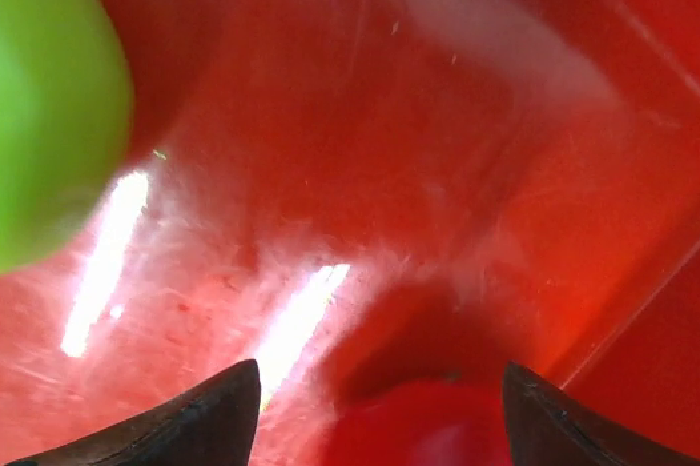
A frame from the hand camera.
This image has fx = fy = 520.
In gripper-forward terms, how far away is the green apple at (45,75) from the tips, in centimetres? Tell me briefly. Looking down the gripper's axis, the fingertips are behind the green apple at (45,75) by 0.7cm.
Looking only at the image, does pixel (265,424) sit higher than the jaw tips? No.
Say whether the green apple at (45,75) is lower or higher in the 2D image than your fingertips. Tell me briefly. The green apple at (45,75) is higher in the 2D image.
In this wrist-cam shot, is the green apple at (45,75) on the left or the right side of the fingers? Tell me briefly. The green apple at (45,75) is positioned to the gripper's left.
